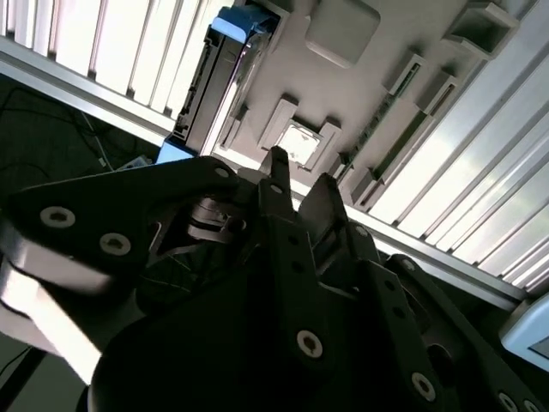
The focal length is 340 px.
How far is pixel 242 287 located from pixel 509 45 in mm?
331

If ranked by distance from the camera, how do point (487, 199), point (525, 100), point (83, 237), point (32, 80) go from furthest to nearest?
point (487, 199)
point (32, 80)
point (525, 100)
point (83, 237)

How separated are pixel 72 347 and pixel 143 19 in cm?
30.9

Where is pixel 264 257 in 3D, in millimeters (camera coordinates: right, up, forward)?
(-2, -14, 88)

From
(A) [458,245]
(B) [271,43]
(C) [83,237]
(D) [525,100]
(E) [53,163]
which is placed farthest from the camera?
(E) [53,163]

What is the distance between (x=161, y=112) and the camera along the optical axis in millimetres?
340

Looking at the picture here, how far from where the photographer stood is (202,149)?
19.3 cm

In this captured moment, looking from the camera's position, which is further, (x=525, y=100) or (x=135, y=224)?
(x=525, y=100)

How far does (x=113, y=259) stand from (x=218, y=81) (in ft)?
0.421

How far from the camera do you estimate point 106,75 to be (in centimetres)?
32.5

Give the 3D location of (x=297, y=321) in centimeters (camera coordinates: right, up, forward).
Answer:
(0.5, -2.3, 6.7)

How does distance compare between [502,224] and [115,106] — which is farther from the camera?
[502,224]

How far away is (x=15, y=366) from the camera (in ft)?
2.932

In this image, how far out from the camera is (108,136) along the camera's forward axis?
120.0cm

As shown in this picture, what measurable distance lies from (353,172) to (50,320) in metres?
0.315

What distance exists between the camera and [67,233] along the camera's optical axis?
0.066 m

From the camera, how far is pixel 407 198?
0.370 m

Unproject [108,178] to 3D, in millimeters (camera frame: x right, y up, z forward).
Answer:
(-41, 7, 84)

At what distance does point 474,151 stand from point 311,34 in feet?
0.825

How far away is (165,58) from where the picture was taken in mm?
313

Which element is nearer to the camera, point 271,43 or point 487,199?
point 271,43

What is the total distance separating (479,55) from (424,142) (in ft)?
0.317

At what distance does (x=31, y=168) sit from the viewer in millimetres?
1285
